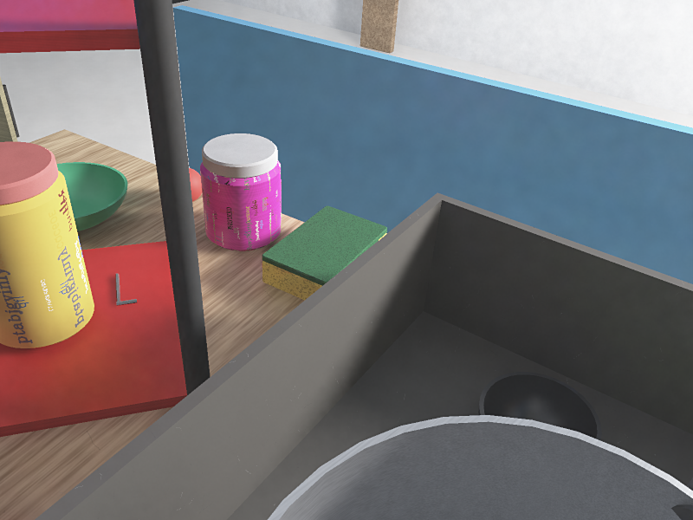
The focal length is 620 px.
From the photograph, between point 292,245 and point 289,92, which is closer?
point 292,245

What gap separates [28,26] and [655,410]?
48.6 cm

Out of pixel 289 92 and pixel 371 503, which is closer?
pixel 371 503

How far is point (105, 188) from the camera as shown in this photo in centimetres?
69.5

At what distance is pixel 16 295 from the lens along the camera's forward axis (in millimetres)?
453

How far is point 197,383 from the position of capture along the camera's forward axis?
0.445 metres

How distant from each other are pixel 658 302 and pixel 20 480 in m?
0.449

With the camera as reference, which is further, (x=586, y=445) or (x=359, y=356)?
(x=359, y=356)

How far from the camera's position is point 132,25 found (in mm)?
313

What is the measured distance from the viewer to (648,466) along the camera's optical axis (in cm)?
22.8

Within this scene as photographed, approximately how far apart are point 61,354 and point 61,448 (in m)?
0.086

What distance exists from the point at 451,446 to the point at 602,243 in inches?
23.35

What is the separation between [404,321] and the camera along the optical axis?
1.752 feet

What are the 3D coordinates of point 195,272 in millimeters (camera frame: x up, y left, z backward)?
(-8, 96, -393)

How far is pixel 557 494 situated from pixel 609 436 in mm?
233

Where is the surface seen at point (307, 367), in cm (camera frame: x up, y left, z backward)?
(-7.0, 2.5, -40.6)

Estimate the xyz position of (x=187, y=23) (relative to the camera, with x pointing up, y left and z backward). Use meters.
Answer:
(0.362, 0.244, -0.949)

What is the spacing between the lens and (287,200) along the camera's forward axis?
1015mm

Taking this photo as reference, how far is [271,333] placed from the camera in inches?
14.17

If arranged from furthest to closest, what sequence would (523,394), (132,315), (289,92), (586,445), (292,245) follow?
(289,92) > (292,245) > (132,315) > (523,394) > (586,445)

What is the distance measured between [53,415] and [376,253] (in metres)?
0.256

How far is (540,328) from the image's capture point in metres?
0.502

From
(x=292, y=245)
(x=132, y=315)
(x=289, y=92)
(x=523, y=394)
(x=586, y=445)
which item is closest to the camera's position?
(x=586, y=445)
